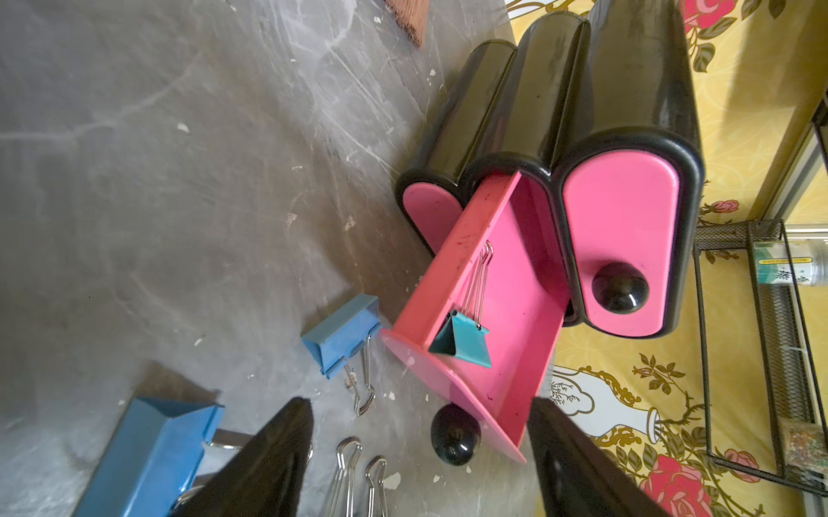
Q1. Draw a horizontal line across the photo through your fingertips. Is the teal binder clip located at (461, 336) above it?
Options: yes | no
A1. yes

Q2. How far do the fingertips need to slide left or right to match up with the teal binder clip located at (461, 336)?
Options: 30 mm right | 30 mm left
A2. 30 mm right

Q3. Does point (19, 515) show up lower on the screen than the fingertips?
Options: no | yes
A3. yes

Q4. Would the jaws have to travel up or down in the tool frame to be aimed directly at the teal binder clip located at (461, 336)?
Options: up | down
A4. down

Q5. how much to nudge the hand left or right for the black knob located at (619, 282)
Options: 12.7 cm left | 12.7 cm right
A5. 12.7 cm right

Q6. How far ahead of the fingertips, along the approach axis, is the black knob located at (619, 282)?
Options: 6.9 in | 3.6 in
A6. 3.6 in

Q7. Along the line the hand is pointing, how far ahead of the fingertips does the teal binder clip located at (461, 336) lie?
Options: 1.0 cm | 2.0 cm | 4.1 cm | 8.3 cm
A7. 8.3 cm

